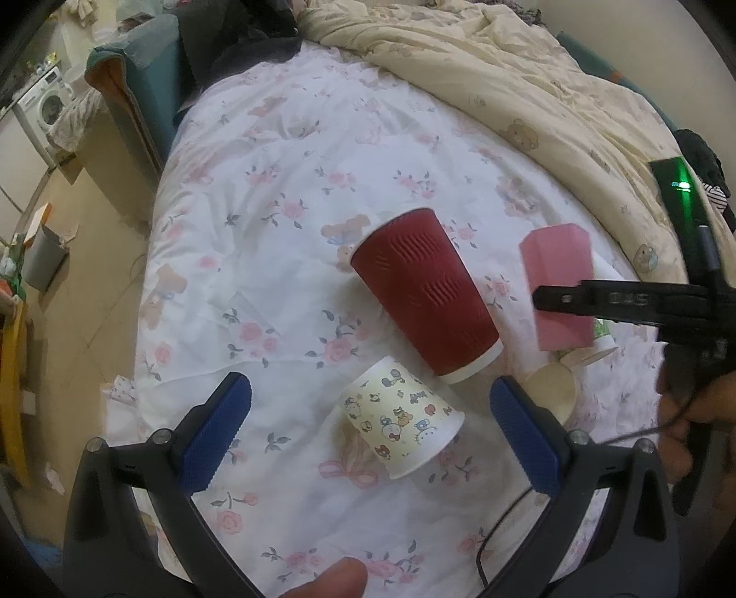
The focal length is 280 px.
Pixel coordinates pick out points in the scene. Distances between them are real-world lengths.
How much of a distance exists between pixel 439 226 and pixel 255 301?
0.549ft

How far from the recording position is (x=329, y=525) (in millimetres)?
168

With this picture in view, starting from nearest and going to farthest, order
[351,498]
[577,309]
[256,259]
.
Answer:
[577,309] < [351,498] < [256,259]

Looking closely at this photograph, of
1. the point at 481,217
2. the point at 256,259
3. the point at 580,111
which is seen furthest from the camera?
the point at 580,111

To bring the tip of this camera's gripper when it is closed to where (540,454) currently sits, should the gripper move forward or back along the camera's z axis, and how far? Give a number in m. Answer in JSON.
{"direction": "back", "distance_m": 0.067}

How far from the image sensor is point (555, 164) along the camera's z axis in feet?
1.12

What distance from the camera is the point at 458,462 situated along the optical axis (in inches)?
8.17

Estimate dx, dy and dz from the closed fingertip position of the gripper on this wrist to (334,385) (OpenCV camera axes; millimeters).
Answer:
(-28, 38, 90)

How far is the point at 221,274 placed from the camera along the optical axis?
24.0cm

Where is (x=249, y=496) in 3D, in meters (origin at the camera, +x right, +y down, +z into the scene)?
(-0.096, 0.160, 0.169)

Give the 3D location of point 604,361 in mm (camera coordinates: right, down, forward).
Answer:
(289, 81, 254)

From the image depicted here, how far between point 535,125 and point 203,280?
19.77 inches

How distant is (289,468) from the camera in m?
0.19

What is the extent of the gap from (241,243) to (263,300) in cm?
6.9

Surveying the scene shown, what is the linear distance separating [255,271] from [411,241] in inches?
5.72

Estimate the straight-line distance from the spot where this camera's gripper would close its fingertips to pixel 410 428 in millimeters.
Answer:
61

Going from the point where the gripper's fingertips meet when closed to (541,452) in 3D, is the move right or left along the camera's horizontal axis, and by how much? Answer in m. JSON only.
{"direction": "right", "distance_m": 0.051}

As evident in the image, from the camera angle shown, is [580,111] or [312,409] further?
[580,111]

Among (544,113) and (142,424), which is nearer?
(142,424)

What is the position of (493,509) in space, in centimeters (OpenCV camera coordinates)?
(11.3, 19.6, 18.6)

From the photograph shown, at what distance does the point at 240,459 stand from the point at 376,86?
1.908 feet

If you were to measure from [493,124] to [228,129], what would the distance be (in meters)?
0.41

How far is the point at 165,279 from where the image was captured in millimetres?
221

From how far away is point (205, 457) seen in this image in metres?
0.07

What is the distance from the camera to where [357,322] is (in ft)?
0.81

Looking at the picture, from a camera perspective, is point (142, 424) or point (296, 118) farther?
point (296, 118)

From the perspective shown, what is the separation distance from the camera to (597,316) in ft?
0.47
